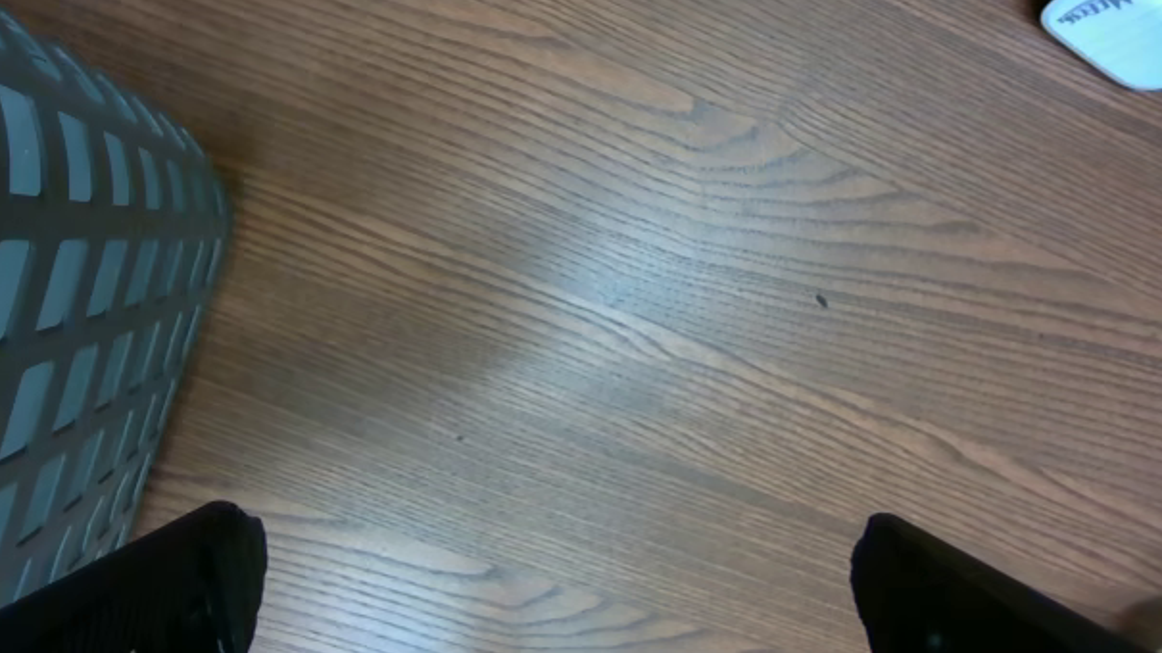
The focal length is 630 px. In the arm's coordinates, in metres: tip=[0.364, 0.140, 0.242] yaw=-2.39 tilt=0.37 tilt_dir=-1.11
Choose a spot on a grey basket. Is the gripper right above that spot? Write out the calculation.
Grey basket: pixel (83, 212)
Going straight down, the gripper lands at: (502, 337)
Offset right in the picture ~ -0.115 m
Offset up in the picture ~ 0.054 m
Picture right, in the arm's axes = (cos(yaw), sin(yaw)) = (cos(-2.39), sin(-2.39)) = (-0.731, -0.683)
Picture up, in the arm's axes = (-sin(yaw), cos(yaw)) = (0.683, -0.731)
Move = offset right * picture right + offset up * picture up = -0.115 * (-0.731, -0.683) + 0.054 * (0.683, -0.731) = (0.121, 0.039) m
Target = tip + move = (0.364, 0.140) + (0.121, 0.039) = (0.485, 0.179) m
Length of the move = sqrt(0.121**2 + 0.039**2) = 0.127 m
Lined up (within 0.02 m)? 0.127 >= 0.02, so no
